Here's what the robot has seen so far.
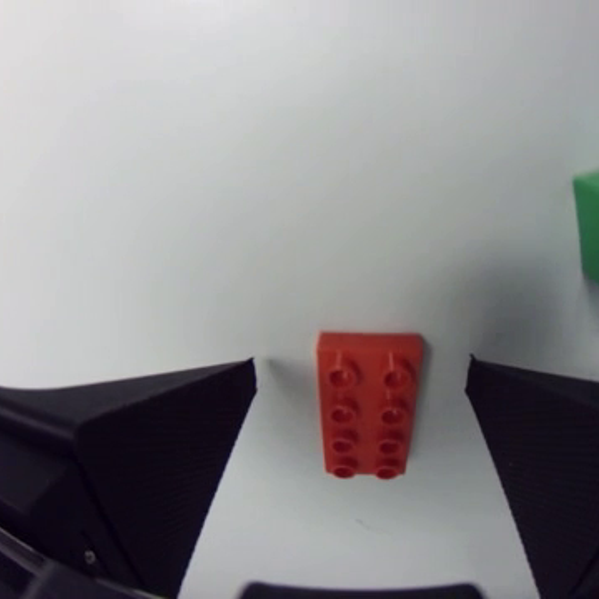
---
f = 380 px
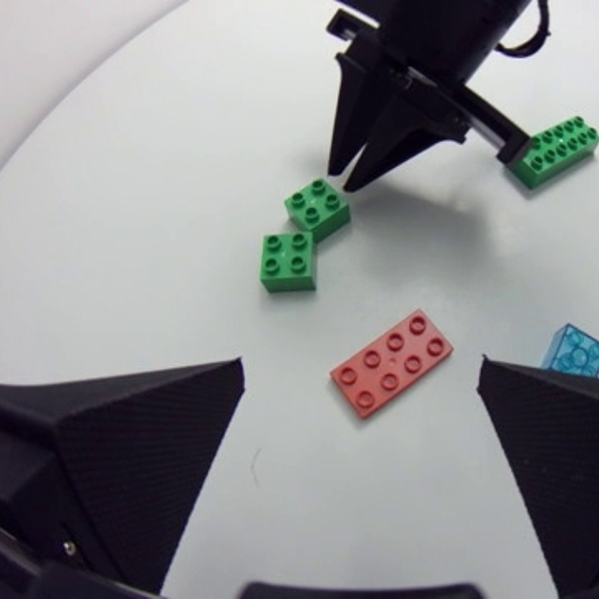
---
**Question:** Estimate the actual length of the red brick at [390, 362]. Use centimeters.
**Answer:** 6.2 centimetres.

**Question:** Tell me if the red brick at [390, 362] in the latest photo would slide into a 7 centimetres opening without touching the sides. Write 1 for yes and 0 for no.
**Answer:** 1

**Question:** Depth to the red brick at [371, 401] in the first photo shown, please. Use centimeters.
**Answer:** 11.3 centimetres.

